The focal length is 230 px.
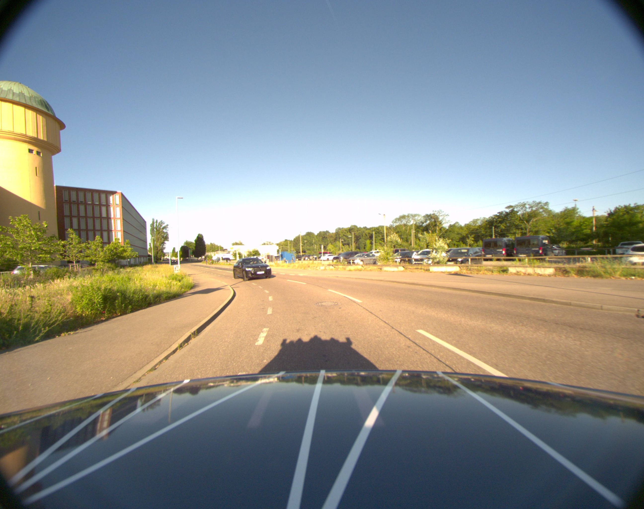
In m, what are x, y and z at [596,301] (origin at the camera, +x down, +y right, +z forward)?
(1.23, 7.64, 6.33)

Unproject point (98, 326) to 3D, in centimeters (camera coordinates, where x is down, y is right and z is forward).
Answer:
(167, -545, 548)

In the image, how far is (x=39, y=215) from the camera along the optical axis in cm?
4532

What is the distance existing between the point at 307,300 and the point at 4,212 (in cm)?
6885

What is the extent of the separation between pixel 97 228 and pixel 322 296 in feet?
260

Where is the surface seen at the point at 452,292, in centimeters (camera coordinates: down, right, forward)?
(139, 511, 892)

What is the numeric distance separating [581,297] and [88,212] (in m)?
87.6

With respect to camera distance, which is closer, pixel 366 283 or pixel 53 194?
pixel 366 283

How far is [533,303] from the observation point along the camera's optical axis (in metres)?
6.55

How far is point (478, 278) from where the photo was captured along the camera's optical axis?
459 inches

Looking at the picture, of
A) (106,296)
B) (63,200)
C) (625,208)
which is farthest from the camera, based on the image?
(625,208)

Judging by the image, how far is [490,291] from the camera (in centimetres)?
833

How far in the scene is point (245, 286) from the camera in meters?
14.0

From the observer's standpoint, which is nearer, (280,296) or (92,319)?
(92,319)

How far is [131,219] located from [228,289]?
86.6 metres

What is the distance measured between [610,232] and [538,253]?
1866cm

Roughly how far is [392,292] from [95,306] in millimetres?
9455

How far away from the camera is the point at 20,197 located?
4341 cm

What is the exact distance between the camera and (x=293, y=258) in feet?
120

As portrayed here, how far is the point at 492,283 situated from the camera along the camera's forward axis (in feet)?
32.9

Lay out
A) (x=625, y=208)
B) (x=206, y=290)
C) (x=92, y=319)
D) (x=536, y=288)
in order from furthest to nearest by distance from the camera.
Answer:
(x=625, y=208), (x=206, y=290), (x=536, y=288), (x=92, y=319)

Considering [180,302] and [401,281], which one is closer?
[180,302]

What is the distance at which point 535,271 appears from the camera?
10.8m
